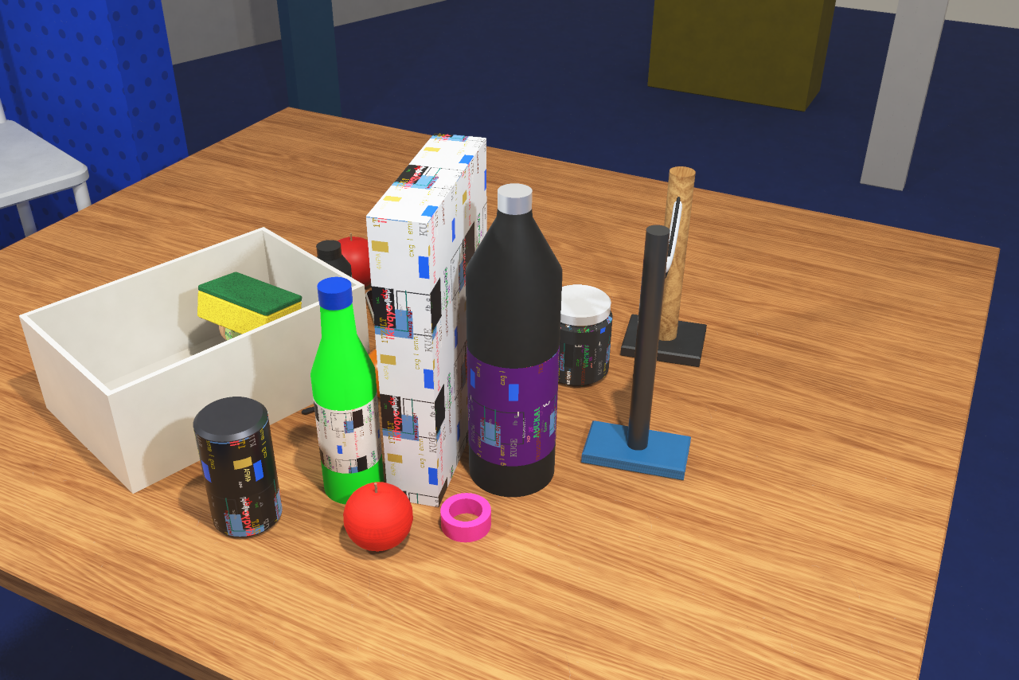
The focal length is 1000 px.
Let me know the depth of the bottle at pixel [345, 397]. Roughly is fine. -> Around 91 cm
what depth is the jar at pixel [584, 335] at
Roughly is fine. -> Around 111 cm
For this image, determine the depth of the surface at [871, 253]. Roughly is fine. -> Around 144 cm
